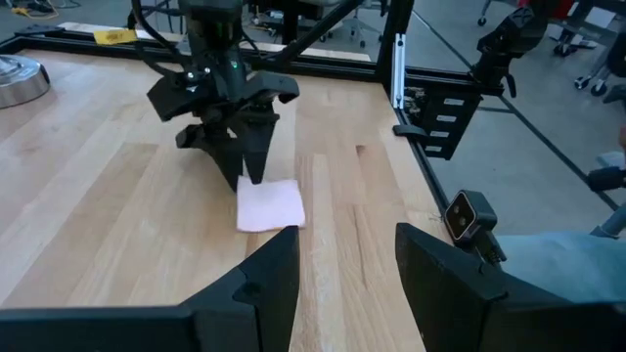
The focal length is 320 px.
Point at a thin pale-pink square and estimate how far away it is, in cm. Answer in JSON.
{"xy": [270, 204], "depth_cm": 37.2}
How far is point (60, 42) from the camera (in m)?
0.620
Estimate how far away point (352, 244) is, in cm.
34.1
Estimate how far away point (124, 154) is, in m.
0.413
